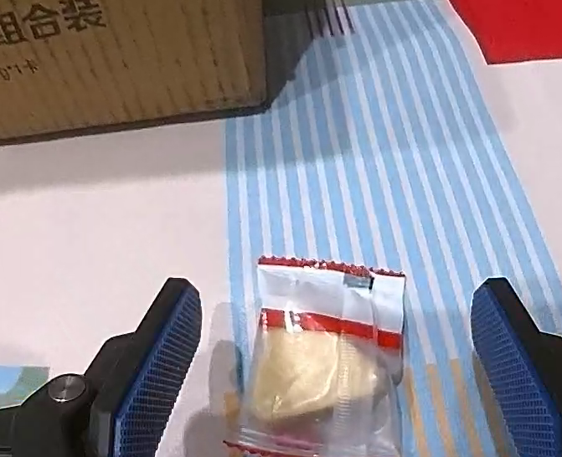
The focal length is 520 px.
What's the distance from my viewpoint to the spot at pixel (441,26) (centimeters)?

21 centimeters, roughly.

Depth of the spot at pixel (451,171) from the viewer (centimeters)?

Approximately 17 centimeters.

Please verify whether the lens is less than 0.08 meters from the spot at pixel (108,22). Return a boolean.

False

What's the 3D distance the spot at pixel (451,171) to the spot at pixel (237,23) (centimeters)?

Best guess: 9 centimeters.

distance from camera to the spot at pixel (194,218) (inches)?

Roughly 7 inches.

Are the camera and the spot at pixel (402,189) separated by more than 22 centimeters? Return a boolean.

False

